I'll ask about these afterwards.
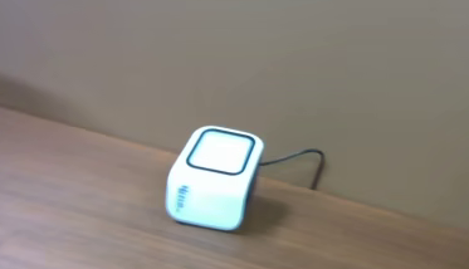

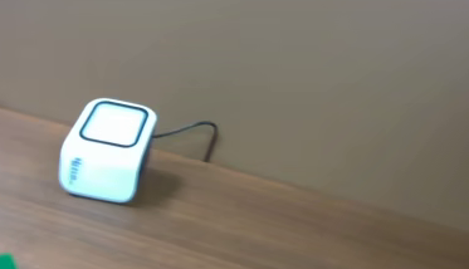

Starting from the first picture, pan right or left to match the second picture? right
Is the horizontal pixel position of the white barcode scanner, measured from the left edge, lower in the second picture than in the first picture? yes
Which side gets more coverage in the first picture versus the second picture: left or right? left
